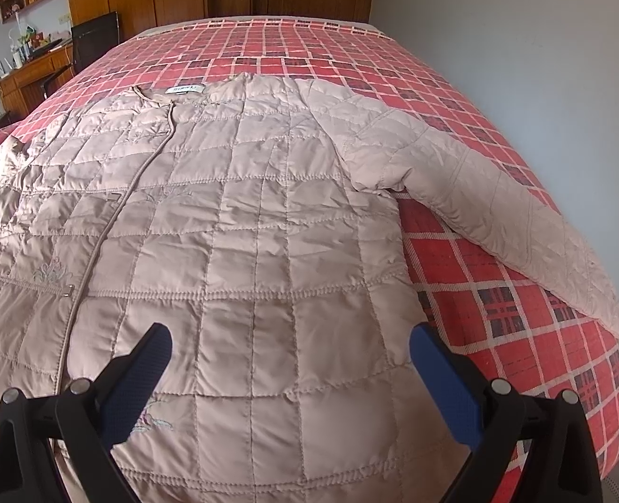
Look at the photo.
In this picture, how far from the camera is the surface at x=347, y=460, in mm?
About 121mm.
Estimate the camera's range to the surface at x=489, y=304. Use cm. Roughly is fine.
About 21cm.
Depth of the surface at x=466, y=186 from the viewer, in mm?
About 252mm.
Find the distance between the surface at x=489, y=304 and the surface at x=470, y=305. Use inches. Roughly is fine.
About 1in.
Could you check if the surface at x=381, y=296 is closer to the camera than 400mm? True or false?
True.
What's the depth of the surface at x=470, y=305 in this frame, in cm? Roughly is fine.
About 20cm.
